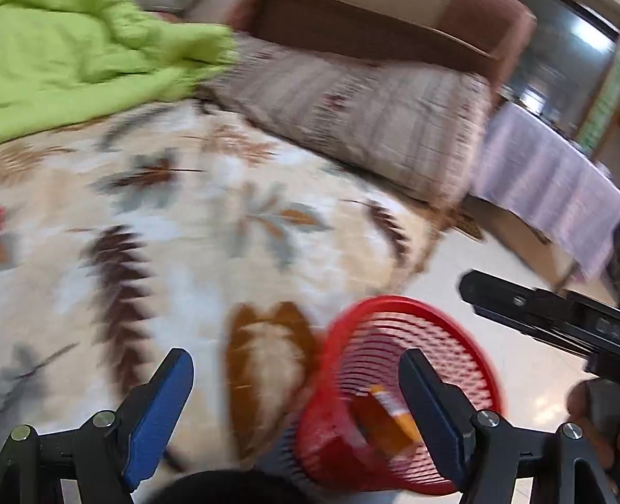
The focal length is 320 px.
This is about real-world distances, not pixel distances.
[request] Any idea how far the spot at pixel (376, 241) is from the spot at pixel (357, 345)? Round it.
[reply] Straight line: 14 cm.
[request] Estimate how far from the lens the spot at pixel (357, 345) is. Round it.
[reply] I'd estimate 36 cm.
[request] Tell me if the spot at pixel (286, 154) is beyond 72 cm from the camera. Reply YES or NO.
[reply] NO.
[request] How far from the camera would you say the spot at pixel (27, 286) is? Round it.
[reply] The spot at pixel (27, 286) sits about 19 cm away.
[request] From where this photo was taken, how far away is the spot at pixel (387, 69)? Round it.
[reply] I'd estimate 62 cm.
[request] I want to know how far the spot at pixel (448, 278) is from the camera. Round it.
[reply] It's 122 cm away.
